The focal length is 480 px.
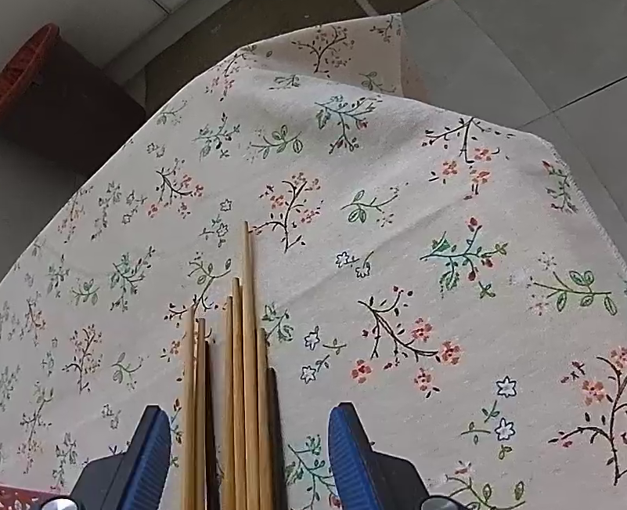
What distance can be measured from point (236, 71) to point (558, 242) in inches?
10.71

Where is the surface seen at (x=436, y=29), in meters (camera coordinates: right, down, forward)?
(0.195, -0.345, 0.668)

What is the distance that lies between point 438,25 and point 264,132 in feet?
1.59

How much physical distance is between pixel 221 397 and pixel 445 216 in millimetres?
160

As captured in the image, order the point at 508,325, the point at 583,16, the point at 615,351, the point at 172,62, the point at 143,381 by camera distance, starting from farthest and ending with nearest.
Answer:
the point at 172,62 → the point at 583,16 → the point at 143,381 → the point at 508,325 → the point at 615,351

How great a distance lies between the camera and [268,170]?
324mm

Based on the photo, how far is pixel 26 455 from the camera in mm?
342

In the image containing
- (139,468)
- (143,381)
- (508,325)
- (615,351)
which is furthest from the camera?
(143,381)

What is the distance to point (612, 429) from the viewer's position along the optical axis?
0.16 meters

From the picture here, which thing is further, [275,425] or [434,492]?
[275,425]

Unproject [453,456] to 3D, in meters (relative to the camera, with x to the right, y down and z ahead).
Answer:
(0.064, 0.086, 0.193)

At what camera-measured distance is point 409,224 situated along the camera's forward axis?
0.25 metres

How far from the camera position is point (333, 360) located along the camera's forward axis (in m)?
0.24

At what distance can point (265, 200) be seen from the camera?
0.32 metres

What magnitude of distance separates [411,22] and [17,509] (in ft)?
2.58

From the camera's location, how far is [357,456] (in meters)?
0.10

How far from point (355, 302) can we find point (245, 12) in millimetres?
895

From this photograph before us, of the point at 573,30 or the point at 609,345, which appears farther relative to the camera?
the point at 573,30

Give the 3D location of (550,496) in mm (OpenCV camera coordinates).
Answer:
(102, 95, 164)

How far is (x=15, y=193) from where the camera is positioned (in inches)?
33.70

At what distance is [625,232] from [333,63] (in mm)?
340

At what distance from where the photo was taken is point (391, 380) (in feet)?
0.73

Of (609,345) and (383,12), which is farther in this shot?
(383,12)
